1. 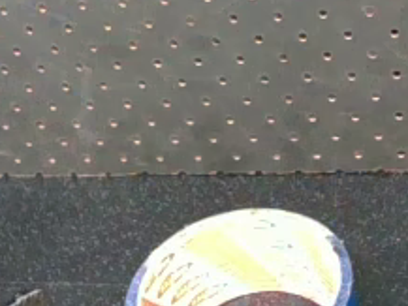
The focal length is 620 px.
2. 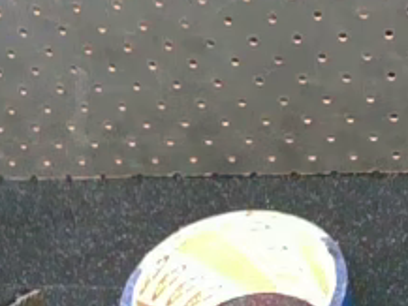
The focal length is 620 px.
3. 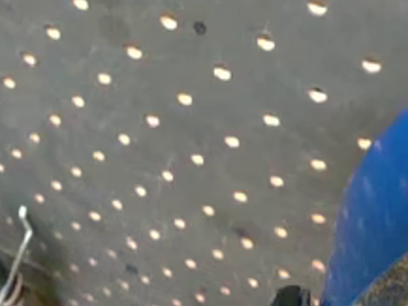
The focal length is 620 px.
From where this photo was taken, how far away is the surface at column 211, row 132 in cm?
Approximately 17.8 cm

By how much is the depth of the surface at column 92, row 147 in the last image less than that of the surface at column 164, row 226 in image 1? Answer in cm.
16.3 cm

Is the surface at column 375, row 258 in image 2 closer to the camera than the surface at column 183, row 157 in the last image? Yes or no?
No

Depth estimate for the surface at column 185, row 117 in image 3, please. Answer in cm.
Approximately 17.8 cm

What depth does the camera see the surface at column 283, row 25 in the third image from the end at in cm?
Approximately 33.9 cm

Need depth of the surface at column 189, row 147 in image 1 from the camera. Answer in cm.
Approximately 40.3 cm

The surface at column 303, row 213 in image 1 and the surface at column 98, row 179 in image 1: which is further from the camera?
The surface at column 98, row 179 in image 1

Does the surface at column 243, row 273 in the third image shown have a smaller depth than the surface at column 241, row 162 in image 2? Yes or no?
Yes

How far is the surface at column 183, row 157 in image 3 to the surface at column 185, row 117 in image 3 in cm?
Approximately 1.8 cm

